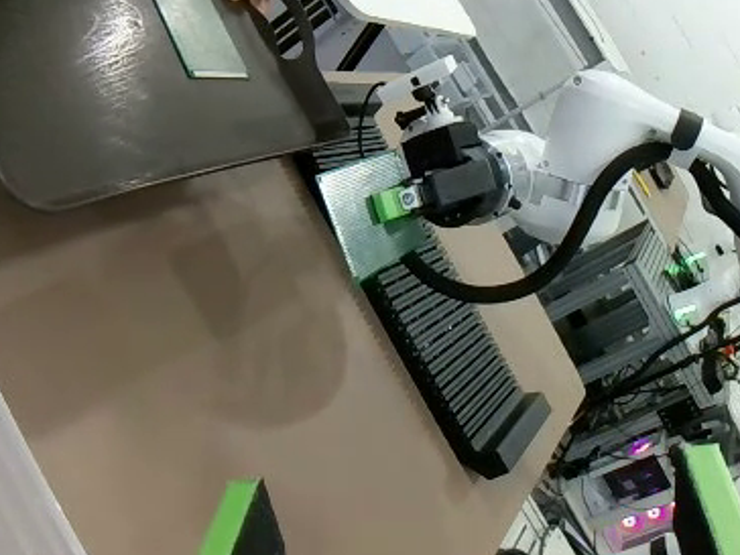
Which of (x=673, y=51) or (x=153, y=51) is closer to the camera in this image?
(x=153, y=51)

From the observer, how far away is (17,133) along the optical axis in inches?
16.84

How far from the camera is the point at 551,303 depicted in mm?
2737

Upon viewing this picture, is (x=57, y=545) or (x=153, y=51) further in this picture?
(x=153, y=51)

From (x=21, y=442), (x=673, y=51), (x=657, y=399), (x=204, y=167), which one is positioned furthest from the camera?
(x=673, y=51)

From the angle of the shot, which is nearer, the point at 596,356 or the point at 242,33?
the point at 242,33

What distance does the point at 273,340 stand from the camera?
2.128ft

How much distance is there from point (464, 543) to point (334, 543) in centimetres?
19.2

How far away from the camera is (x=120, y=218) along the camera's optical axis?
22.35 inches

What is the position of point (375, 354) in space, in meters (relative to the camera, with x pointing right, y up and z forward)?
(0.005, -0.079, 0.754)

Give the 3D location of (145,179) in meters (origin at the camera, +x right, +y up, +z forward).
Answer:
(-0.159, 0.068, 0.501)

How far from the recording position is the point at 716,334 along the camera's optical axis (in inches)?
102.01

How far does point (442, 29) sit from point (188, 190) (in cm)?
95.1

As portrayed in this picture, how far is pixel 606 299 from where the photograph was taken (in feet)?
8.693

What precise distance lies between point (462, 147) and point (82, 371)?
36.6cm

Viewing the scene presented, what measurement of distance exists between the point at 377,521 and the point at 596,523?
2.633 meters

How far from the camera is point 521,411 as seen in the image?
875 mm

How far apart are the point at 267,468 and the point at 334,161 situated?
392 mm

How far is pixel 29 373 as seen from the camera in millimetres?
447

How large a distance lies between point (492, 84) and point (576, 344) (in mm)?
1905

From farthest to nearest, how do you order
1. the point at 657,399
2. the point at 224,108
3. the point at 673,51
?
the point at 673,51 → the point at 657,399 → the point at 224,108

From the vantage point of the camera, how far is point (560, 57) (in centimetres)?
386.2

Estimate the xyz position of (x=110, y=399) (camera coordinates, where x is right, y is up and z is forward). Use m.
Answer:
(-0.181, -0.084, 0.488)
